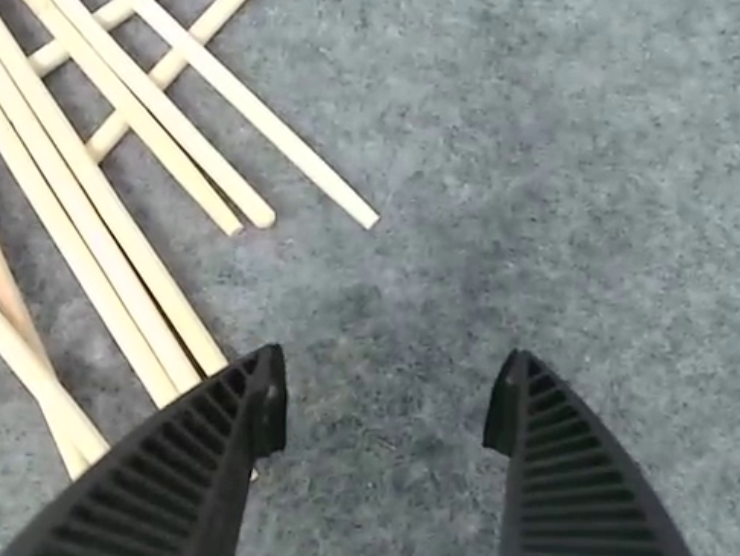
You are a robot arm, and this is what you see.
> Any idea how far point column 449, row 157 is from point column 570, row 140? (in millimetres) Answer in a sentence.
Point column 449, row 157 and point column 570, row 140 are 33 millimeters apart.
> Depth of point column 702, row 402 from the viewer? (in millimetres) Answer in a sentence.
From where the picture was taken, point column 702, row 402 is about 169 millimeters away.
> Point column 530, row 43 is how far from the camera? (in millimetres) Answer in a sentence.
The distance from the camera to point column 530, row 43 is 190 millimeters.
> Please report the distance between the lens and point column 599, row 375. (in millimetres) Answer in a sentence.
From the lens, point column 599, row 375 is about 169 millimeters away.
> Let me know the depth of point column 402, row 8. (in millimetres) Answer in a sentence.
Looking through the camera, point column 402, row 8 is about 189 millimeters away.
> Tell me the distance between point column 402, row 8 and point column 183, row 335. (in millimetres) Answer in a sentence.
Between point column 402, row 8 and point column 183, row 335, the distance is 107 millimeters.
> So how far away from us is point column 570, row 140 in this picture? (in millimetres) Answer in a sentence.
Point column 570, row 140 appears at a camera distance of 184 millimeters.
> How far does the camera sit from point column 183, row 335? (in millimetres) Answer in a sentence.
As far as I can tell, point column 183, row 335 is 156 millimeters from the camera.
